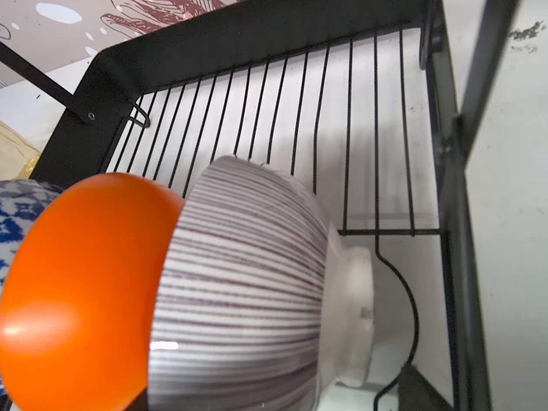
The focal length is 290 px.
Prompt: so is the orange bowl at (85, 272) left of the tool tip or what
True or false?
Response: True.

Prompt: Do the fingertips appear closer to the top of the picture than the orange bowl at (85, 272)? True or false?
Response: False.

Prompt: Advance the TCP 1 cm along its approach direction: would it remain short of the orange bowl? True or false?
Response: True.

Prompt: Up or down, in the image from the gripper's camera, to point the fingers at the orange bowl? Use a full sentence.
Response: Aiming the end effector at the orange bowl requires, in the camera image, a move up.

